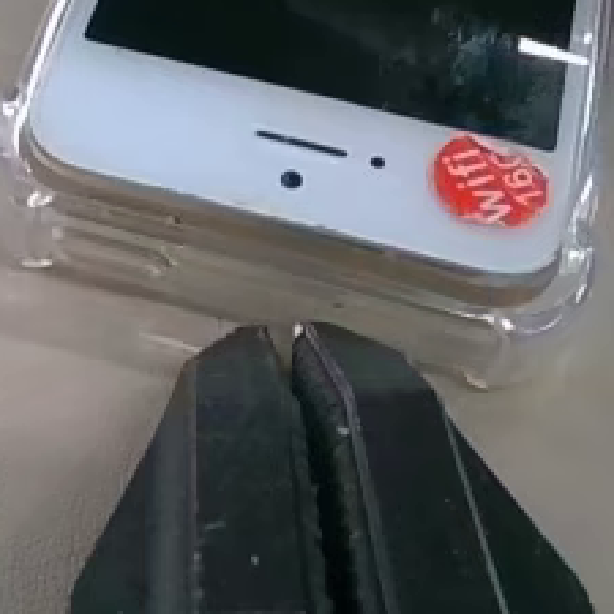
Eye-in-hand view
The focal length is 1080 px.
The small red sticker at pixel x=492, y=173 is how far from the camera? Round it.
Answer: 4in.
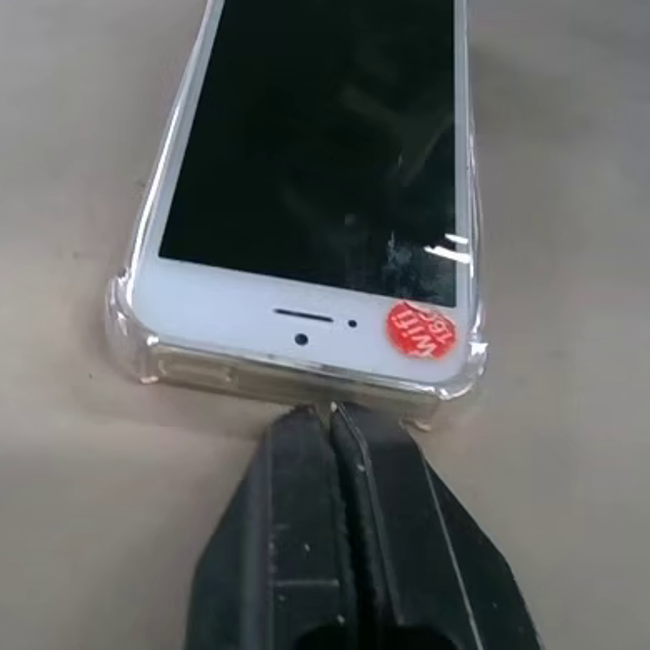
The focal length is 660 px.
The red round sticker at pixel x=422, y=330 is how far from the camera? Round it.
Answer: 4in.
